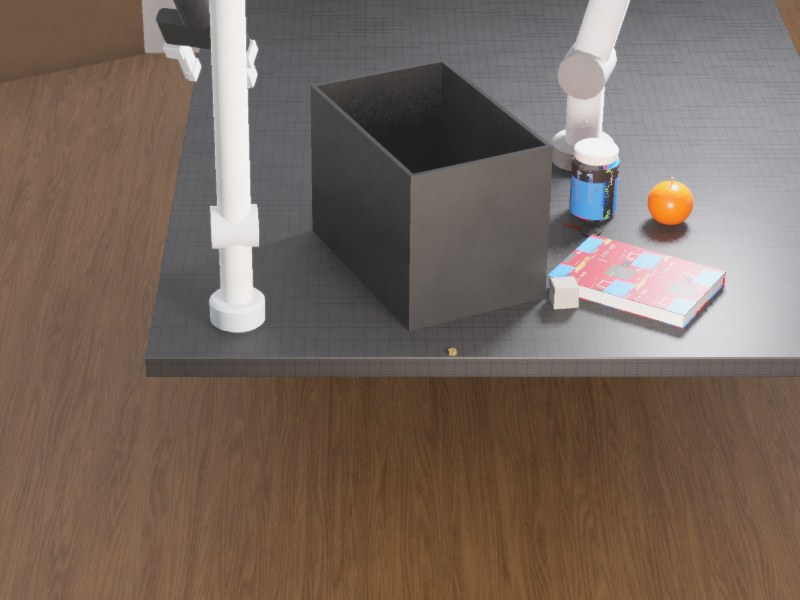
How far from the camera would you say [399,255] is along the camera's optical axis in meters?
2.601

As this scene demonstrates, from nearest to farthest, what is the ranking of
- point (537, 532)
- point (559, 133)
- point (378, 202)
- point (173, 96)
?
1. point (378, 202)
2. point (559, 133)
3. point (537, 532)
4. point (173, 96)

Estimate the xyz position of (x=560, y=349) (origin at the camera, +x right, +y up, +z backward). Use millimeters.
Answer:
(202, -62, -2592)

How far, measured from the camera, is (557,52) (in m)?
3.402

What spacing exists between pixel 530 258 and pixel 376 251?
199 mm

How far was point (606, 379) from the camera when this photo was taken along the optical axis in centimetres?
377.2

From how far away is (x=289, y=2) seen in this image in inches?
140.97

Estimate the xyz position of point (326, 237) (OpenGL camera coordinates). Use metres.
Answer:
(-0.100, 0.085, -2.816)

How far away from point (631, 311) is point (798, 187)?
1.495 feet

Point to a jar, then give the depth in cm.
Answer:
[594,180], 284.9 cm

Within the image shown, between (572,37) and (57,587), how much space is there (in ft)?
4.055

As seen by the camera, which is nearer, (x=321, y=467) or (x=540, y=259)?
(x=540, y=259)

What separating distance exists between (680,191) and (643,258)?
0.148m

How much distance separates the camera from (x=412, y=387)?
3.743 metres

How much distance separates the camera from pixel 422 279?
8.524ft

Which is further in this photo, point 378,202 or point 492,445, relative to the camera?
point 492,445

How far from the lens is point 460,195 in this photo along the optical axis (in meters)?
2.564

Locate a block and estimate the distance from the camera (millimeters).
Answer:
(564, 292), 2666 millimeters

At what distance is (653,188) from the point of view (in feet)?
9.423
